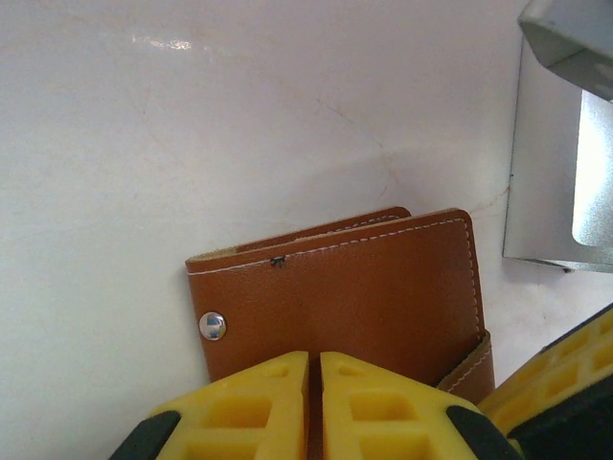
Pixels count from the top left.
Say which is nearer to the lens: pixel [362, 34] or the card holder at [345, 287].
the card holder at [345, 287]
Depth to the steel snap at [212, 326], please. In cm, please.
8.5 cm
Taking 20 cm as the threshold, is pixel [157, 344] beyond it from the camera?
nope
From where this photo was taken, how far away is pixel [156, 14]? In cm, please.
9.3 cm
